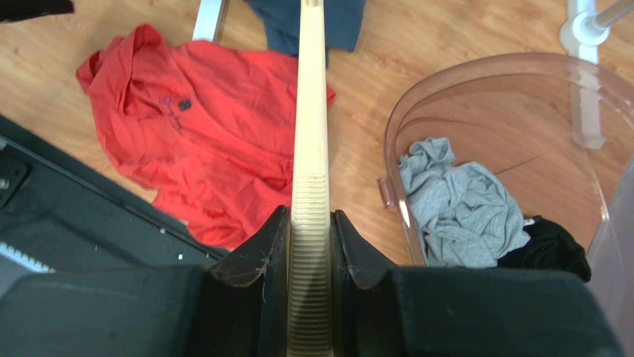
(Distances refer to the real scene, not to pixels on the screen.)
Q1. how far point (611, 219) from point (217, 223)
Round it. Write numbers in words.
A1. fifty-seven centimetres

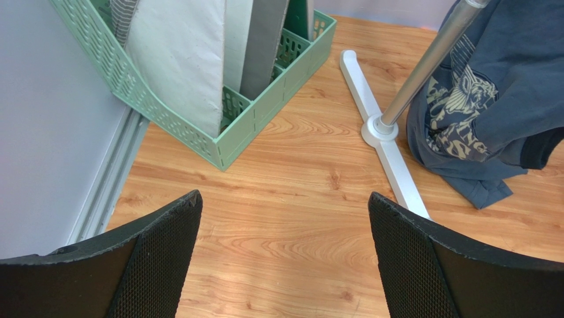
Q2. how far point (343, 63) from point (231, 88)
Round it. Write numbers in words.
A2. twenty-three centimetres

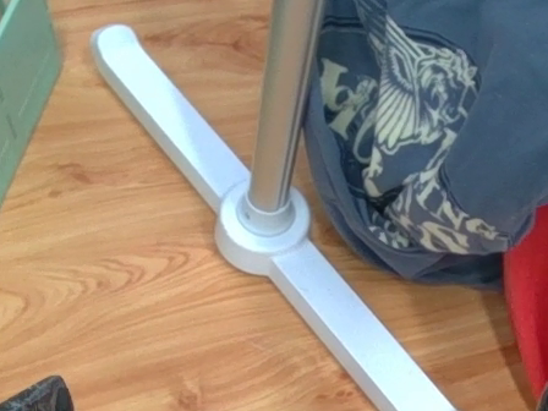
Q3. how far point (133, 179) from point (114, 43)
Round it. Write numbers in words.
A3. ten centimetres

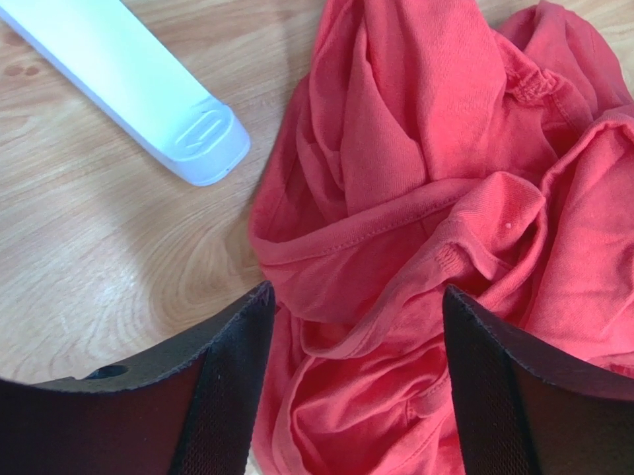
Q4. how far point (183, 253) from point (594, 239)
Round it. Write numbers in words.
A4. sixteen centimetres

